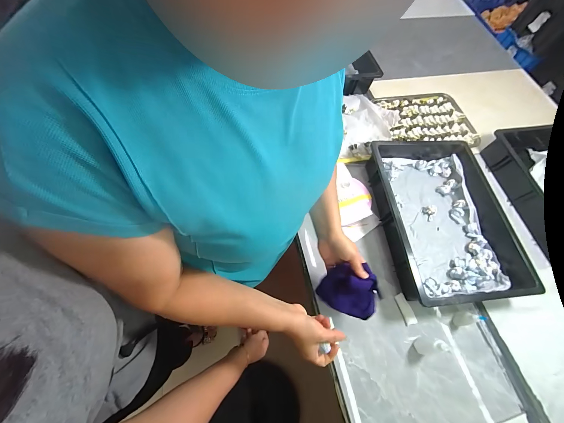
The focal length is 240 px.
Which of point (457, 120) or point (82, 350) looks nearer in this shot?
point (82, 350)

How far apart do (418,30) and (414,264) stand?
1.134 m

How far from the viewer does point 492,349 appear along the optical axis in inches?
21.86

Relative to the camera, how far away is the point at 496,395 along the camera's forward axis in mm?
520

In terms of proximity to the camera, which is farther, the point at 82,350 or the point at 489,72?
the point at 489,72

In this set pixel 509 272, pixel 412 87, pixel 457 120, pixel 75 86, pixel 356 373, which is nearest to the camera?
pixel 75 86

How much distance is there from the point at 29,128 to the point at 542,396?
0.927 meters

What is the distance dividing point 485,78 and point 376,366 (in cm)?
120.3

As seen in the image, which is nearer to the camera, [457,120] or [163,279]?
[163,279]

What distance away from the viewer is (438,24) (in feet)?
3.645

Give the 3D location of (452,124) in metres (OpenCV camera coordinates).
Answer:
(0.594, -0.304, 0.839)

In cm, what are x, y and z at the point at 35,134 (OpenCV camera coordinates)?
(-15.3, -4.8, 15.0)

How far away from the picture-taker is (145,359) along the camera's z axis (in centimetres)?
39.3

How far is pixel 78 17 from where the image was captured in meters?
0.156

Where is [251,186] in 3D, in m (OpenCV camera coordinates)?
(-0.034, -0.028, 0.267)

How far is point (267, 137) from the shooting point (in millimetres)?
262

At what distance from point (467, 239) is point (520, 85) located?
2.659 feet

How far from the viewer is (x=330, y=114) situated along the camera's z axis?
13.47 inches

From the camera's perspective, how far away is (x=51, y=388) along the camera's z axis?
17.7 cm

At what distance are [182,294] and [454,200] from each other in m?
0.762

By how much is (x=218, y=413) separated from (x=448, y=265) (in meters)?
1.045

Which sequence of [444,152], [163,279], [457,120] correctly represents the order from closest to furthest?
1. [163,279]
2. [444,152]
3. [457,120]

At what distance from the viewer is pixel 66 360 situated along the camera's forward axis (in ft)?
0.642
